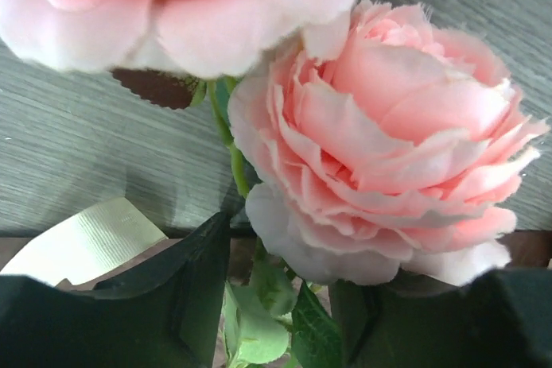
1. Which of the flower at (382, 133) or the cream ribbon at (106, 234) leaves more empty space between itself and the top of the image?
the cream ribbon
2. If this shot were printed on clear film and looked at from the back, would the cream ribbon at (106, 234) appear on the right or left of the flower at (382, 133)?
right
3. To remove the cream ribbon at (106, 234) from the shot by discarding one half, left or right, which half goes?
left
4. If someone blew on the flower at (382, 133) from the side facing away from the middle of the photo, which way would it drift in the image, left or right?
left
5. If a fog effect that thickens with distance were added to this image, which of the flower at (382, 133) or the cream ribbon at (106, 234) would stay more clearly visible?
the flower
